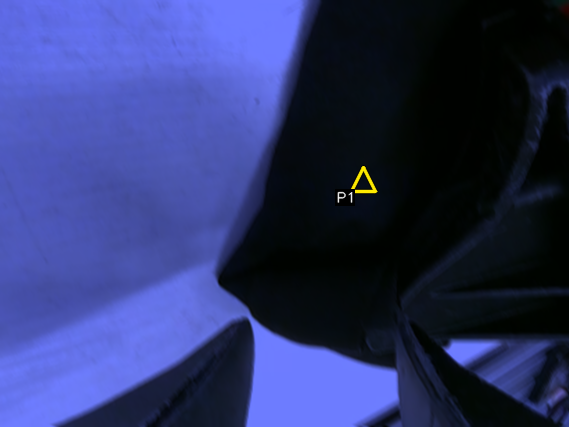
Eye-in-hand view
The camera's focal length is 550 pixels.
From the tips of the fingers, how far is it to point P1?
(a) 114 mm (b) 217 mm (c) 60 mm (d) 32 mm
c
